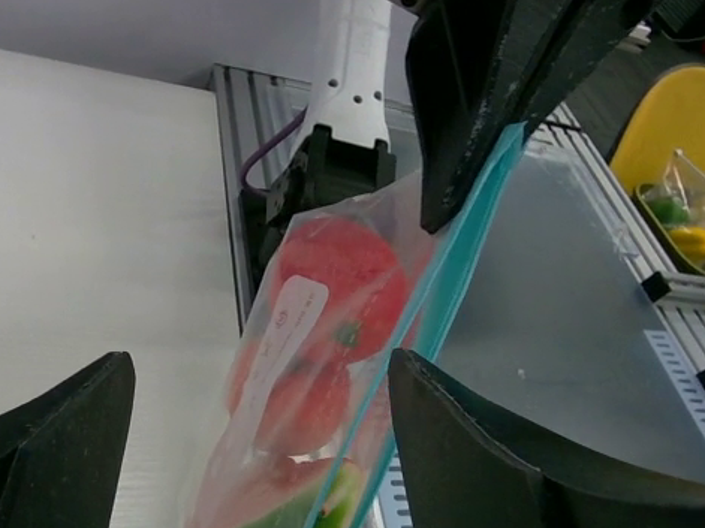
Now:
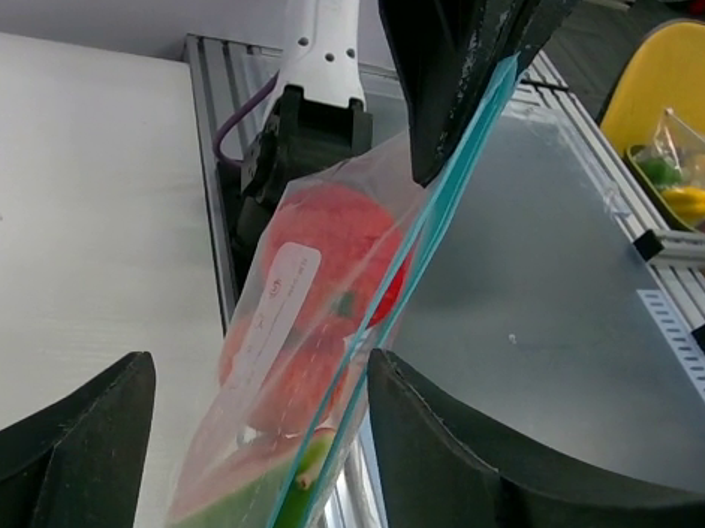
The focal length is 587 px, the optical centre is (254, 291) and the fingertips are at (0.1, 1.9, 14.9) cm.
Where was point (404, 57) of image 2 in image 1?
[423, 114]
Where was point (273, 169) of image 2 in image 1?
[299, 204]
